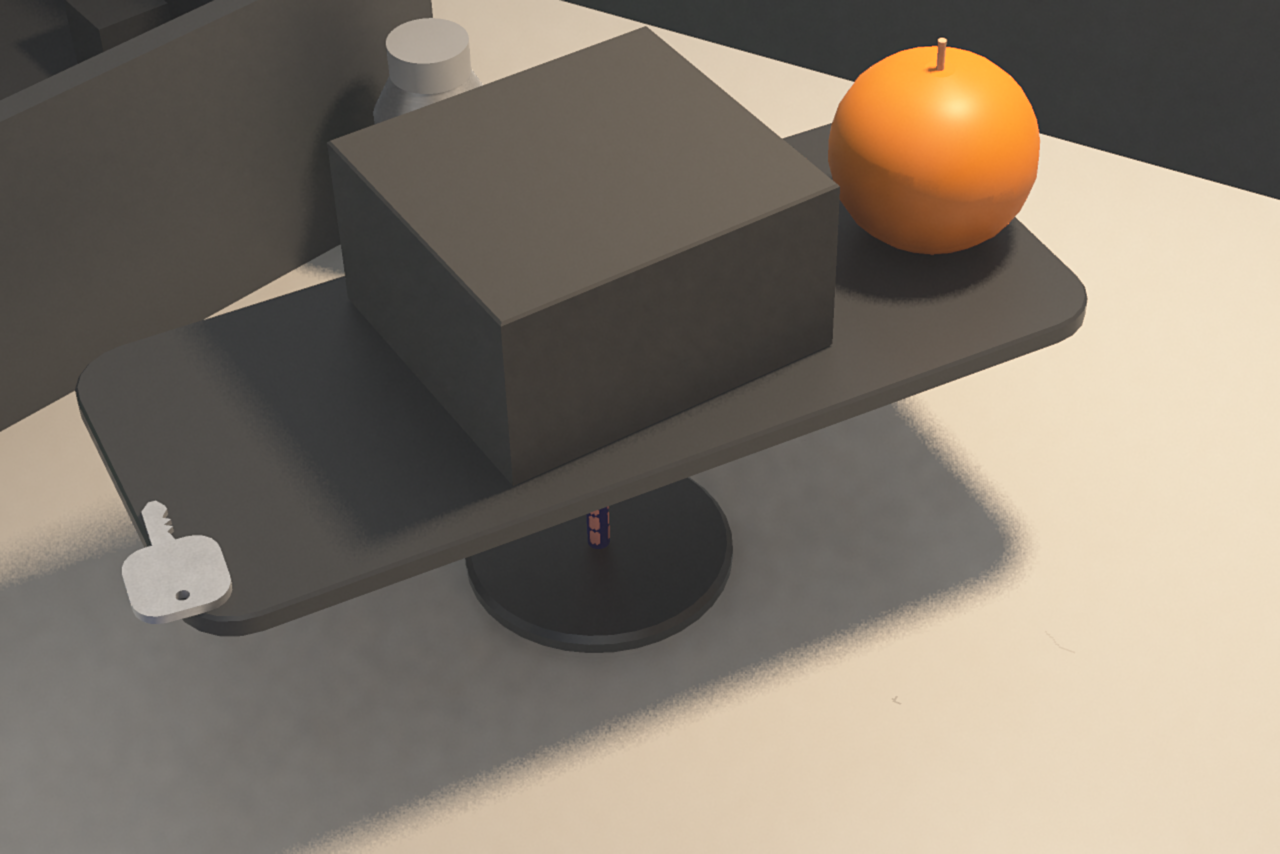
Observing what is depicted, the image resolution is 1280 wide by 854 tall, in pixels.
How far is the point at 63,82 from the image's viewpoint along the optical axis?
30.57 inches

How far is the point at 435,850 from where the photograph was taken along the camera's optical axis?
0.685 metres

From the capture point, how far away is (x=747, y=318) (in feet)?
2.205

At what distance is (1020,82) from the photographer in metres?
1.360

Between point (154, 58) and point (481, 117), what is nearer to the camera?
point (481, 117)

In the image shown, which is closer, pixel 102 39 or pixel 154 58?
pixel 154 58

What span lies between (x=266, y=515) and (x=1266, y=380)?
38.1 cm

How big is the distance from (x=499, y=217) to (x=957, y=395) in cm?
24.1

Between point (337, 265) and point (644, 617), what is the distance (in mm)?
229

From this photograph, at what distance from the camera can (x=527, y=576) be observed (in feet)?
2.483

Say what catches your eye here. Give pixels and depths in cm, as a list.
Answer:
- box (585, 248): 64.1 cm

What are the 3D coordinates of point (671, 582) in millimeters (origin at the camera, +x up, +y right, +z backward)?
(-51, 10, -753)

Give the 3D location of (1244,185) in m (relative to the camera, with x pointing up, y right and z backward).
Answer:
(0.139, 0.348, -1.328)

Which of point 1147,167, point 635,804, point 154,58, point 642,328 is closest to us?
point 642,328

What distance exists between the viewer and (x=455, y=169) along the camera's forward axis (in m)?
0.670

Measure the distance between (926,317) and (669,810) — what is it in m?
0.170

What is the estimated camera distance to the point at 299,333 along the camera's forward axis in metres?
0.711

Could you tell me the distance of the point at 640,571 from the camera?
0.757m
